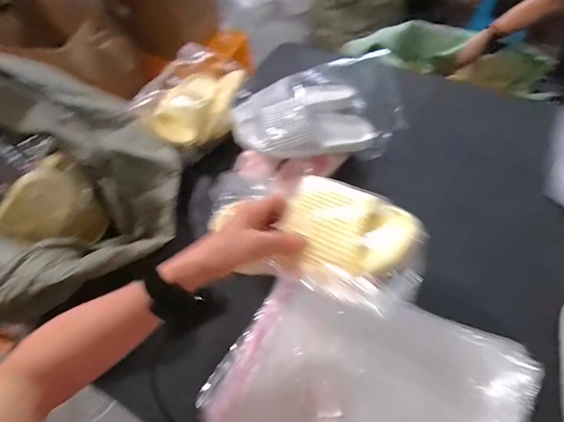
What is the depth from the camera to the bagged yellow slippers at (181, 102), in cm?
76.3
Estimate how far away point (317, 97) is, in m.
0.663
